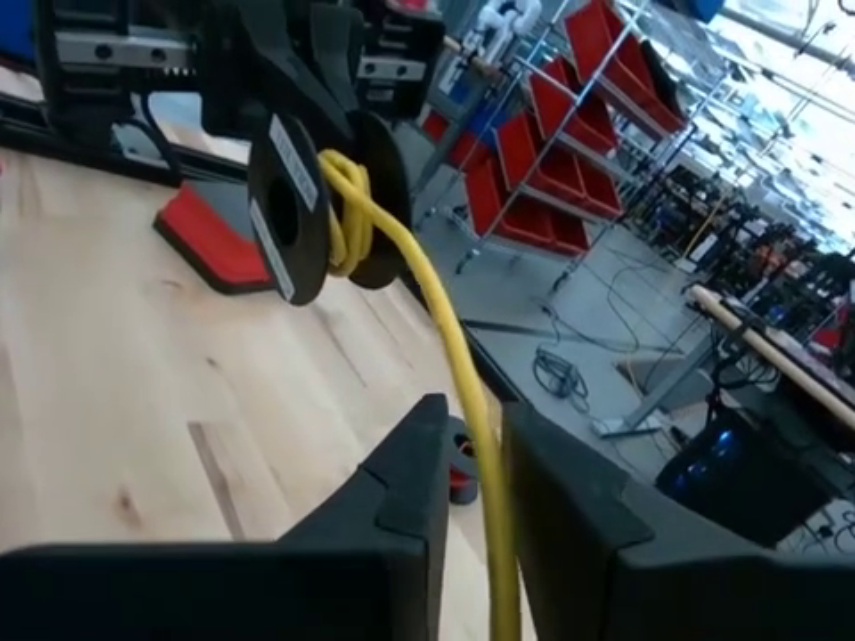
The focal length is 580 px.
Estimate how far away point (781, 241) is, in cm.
429.2
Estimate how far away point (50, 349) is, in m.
0.36
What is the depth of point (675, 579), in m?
0.05
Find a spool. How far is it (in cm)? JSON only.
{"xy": [287, 189], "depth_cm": 20.1}
